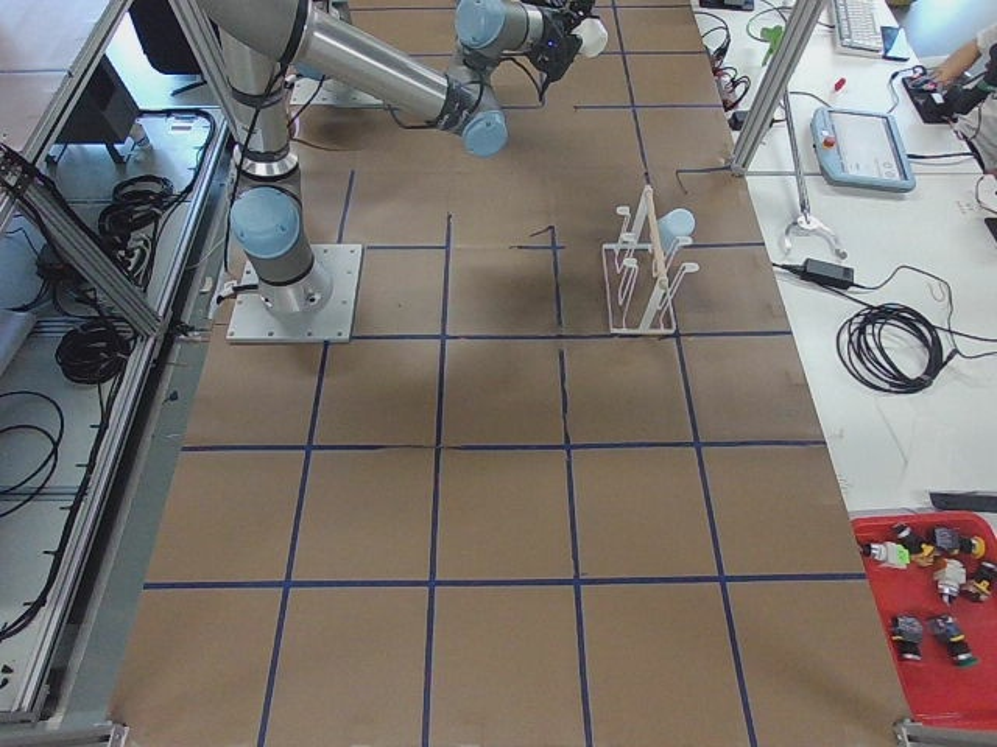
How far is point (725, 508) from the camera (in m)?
1.00
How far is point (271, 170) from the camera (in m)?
1.06
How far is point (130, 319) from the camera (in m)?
1.92
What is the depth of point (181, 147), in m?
2.44
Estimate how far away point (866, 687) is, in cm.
86.4
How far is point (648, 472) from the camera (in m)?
1.03
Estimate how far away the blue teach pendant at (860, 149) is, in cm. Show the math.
True size ≈ 23.6 cm
Edges: (813, 145), (906, 153)
Apparent size = √((906 − 813)² + (153 − 145)²) = 93 px
Focal length ≈ 570 px
Depth = focal length × true size / apparent size = 570 × 23.6 / 93 = 144.6 cm
